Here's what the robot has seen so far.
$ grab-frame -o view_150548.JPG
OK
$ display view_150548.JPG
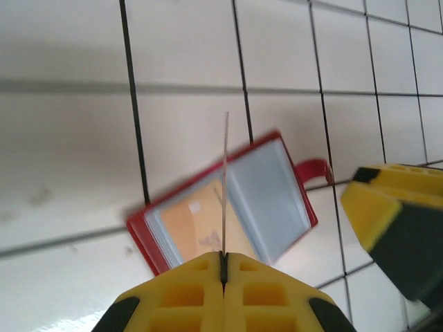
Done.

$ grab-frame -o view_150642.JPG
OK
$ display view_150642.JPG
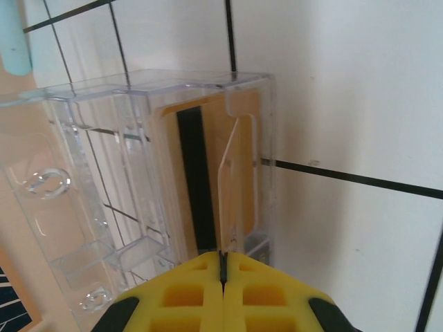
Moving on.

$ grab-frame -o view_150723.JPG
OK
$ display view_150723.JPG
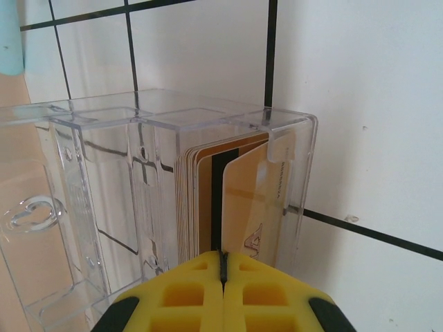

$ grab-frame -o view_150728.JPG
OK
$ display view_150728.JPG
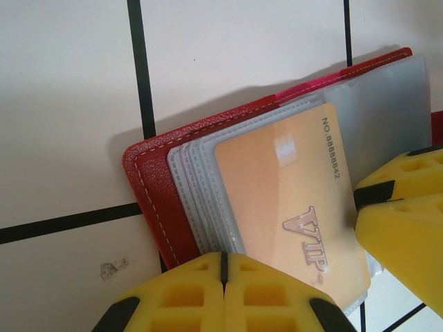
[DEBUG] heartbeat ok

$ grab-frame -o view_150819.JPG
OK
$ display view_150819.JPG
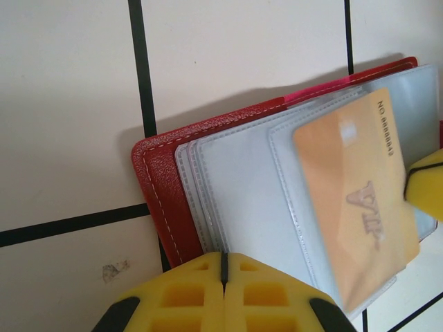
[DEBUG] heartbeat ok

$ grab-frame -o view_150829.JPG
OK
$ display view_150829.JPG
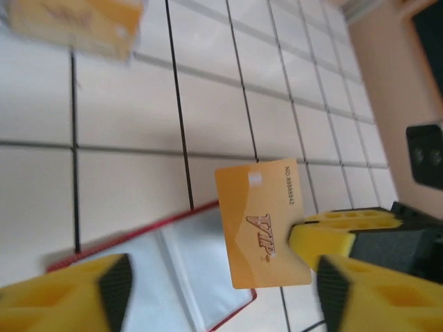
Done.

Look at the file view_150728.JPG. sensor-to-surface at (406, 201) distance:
0.097 m
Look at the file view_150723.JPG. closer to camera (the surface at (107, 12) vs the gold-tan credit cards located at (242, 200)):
the gold-tan credit cards located at (242, 200)
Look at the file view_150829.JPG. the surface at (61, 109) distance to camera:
0.214 m
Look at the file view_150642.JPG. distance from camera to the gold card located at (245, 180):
0.142 m
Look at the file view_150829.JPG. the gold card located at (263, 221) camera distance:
0.179 m
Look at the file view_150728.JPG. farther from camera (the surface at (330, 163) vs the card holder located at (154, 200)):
the surface at (330, 163)
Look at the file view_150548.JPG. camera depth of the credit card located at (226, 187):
0.222 m
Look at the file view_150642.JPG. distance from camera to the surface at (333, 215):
0.140 m
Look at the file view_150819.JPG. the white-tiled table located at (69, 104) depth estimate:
0.074 m
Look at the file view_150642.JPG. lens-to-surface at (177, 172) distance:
0.116 m
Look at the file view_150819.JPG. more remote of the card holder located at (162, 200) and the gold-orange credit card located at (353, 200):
the gold-orange credit card
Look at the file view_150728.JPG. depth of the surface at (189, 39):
0.091 m
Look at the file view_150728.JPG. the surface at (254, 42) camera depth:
0.104 m
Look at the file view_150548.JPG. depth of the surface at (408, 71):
0.382 m
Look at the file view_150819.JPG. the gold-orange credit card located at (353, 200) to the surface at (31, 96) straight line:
0.117 m
